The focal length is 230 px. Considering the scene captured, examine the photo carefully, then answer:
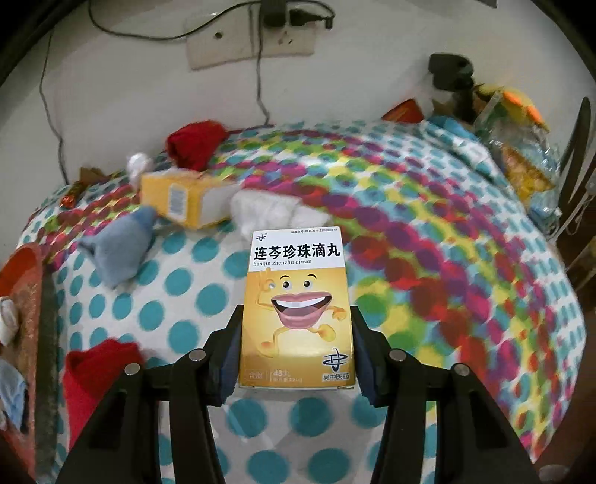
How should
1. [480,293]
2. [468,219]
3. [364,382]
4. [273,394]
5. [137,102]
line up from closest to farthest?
[364,382], [273,394], [480,293], [468,219], [137,102]

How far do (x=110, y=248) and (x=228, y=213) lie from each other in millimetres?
99

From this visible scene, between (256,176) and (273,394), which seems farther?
(256,176)

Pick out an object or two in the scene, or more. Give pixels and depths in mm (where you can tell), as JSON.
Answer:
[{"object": "dotted tablecloth", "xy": [179, 283], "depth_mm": 156}, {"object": "yellow medicine box", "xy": [296, 309], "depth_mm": 101}, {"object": "wall socket", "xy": [250, 41]}, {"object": "red sock ball", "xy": [196, 143], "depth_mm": 217}, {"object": "white sock", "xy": [268, 210], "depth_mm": 148}, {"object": "blue-grey sock", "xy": [119, 250], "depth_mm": 135}]

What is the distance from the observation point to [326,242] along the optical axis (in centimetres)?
11.9

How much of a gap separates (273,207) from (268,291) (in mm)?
64

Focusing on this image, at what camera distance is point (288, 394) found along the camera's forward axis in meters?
0.112

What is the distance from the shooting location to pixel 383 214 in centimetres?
19.5

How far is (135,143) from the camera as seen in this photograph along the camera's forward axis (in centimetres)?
26.2

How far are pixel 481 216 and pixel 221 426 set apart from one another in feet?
0.995

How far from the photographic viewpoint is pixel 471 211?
0.200 meters

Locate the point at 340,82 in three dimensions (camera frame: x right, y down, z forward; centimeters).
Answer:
(6.6, -25.9, 27.5)

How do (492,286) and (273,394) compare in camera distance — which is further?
(492,286)

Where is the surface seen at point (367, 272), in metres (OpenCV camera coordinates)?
(0.050, 0.014, 0.160)

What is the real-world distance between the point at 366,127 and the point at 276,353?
35.1cm

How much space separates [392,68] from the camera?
26.0 centimetres

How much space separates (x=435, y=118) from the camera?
32.6 cm

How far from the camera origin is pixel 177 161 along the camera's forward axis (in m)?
0.226
